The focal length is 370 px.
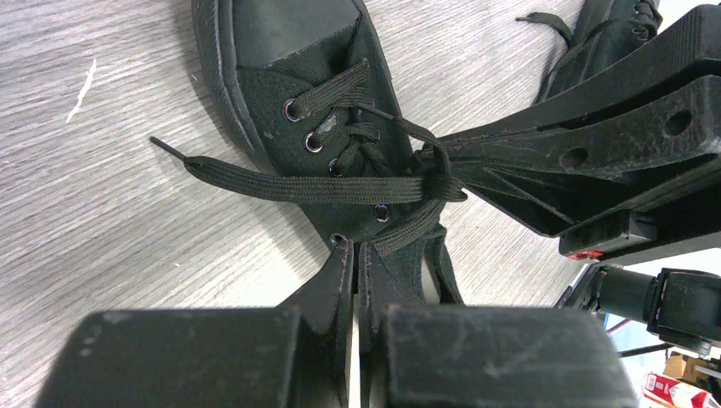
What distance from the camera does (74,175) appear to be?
14.1 cm

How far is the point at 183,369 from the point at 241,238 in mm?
162

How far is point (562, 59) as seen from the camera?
0.355 m

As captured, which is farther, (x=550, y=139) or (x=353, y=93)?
(x=353, y=93)

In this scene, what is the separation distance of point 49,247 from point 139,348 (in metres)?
0.147

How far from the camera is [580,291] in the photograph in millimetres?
468

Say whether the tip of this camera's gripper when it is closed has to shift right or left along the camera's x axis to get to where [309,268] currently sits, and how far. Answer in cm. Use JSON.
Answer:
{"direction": "left", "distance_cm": 2.7}

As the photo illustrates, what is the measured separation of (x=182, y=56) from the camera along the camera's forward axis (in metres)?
0.160

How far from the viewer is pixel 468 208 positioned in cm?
30.5

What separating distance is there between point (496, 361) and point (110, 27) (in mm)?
177

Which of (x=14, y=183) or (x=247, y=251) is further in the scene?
(x=247, y=251)

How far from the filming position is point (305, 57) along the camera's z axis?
0.484 ft

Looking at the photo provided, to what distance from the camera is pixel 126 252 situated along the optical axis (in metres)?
0.156

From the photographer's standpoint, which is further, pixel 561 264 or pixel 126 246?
pixel 561 264

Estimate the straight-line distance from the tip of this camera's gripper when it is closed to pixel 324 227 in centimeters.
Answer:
2.8

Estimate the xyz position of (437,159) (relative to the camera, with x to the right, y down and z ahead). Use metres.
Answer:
(0.037, -0.022, 0.174)

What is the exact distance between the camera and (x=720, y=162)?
101 millimetres

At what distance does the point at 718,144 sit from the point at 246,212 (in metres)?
0.178

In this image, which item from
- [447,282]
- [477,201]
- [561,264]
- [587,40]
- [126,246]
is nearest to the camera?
[126,246]

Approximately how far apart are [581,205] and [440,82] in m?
0.145

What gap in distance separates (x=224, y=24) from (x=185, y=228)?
0.091m

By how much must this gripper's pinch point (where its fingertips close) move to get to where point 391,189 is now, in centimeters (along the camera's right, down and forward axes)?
(1.7, -2.5, 0.8)

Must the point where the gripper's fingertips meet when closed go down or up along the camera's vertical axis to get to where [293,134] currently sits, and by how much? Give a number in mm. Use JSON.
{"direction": "up", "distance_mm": 48}

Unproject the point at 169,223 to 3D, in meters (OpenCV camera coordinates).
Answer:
(-0.086, 0.008, 0.165)

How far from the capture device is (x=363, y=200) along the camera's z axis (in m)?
0.156

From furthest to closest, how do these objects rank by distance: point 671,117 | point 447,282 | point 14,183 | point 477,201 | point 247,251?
point 477,201, point 447,282, point 247,251, point 14,183, point 671,117

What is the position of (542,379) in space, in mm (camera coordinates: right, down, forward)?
(15, 15, 30)
